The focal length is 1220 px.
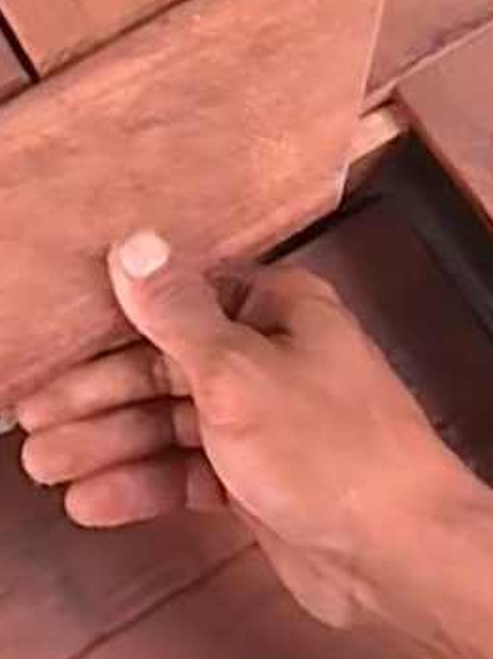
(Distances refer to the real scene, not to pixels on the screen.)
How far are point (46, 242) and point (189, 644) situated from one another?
0.17m

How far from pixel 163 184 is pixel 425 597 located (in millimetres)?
150

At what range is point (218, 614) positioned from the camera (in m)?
0.47

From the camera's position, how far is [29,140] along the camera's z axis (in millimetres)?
401

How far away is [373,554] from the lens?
33.6cm

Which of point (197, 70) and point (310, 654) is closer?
point (197, 70)

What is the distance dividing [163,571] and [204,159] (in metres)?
0.17

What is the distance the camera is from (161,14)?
16.19 inches

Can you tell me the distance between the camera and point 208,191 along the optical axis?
1.290 ft

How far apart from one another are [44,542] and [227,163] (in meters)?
0.18

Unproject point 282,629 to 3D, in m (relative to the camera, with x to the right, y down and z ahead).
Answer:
(0.013, 0.108, 0.468)

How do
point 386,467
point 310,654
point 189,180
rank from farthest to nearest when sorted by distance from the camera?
1. point 310,654
2. point 189,180
3. point 386,467

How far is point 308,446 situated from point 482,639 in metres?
0.07

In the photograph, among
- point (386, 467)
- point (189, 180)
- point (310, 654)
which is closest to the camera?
point (386, 467)

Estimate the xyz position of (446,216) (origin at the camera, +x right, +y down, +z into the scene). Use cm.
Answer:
(8.0, -4.6, 49.1)

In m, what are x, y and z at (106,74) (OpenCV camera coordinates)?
(-0.047, -0.086, 0.407)

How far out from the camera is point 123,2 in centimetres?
41.2

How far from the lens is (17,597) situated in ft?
1.58

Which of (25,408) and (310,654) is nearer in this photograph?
(25,408)

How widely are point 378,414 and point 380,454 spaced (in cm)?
1.4

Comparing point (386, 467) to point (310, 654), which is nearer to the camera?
point (386, 467)

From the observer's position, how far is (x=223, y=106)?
1.313ft

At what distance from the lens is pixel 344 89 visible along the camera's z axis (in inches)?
15.75
